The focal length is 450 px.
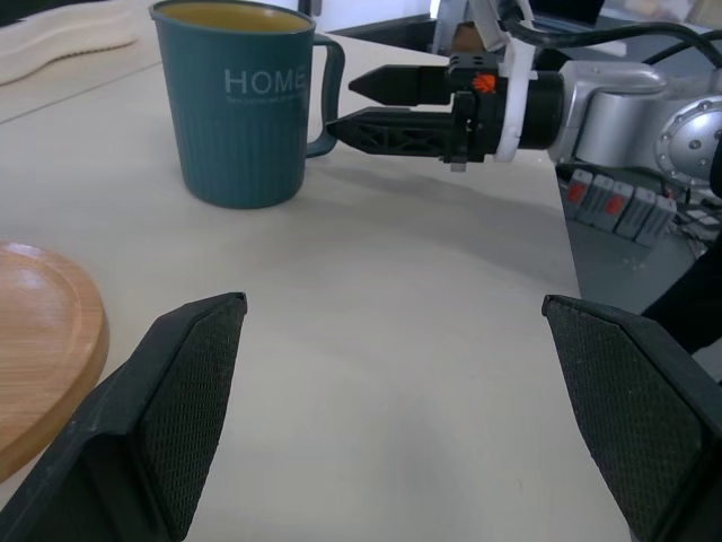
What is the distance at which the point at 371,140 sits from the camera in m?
0.271

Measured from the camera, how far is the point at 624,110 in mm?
239

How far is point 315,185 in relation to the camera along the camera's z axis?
0.964ft

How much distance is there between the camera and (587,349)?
0.279ft

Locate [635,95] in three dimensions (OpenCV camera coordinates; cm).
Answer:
(15.0, -9.7, 24.0)

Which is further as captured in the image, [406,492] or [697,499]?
[406,492]

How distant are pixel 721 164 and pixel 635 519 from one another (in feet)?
0.769

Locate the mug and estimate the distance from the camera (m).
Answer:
(243, 114), 0.221 m

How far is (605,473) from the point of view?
79 mm

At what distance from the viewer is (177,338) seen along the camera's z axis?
72 mm

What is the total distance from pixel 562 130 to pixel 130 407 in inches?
10.48

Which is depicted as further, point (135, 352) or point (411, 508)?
point (411, 508)

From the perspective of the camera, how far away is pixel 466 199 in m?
0.308

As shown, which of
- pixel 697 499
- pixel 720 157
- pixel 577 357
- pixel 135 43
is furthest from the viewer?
pixel 135 43

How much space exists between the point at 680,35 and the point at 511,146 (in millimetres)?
99

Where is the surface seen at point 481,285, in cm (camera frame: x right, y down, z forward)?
(6.4, 0.7, 23.9)

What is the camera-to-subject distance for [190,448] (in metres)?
0.071
